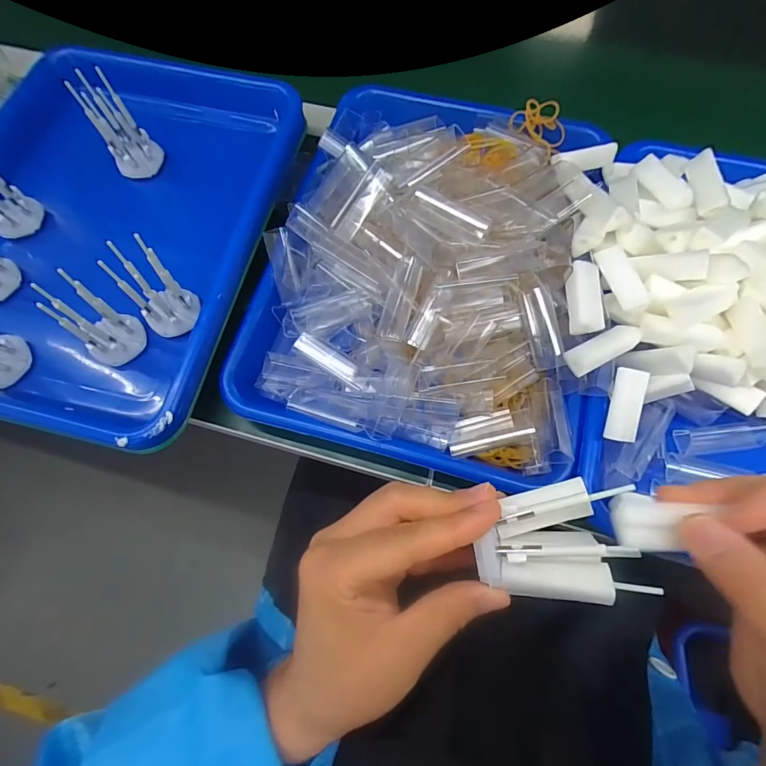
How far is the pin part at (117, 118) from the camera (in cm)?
33.8
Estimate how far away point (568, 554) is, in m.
0.17
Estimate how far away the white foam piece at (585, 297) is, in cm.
27.1
